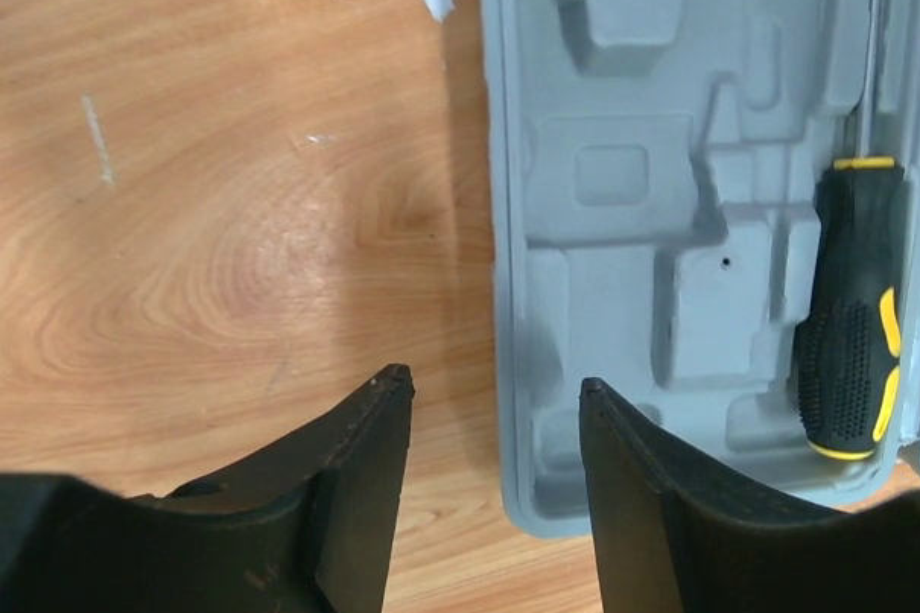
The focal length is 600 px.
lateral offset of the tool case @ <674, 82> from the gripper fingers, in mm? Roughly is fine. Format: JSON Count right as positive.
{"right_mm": 47}
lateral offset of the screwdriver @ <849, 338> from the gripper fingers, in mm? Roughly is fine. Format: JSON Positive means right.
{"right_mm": 96}
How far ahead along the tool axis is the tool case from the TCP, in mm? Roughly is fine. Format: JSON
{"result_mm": 69}
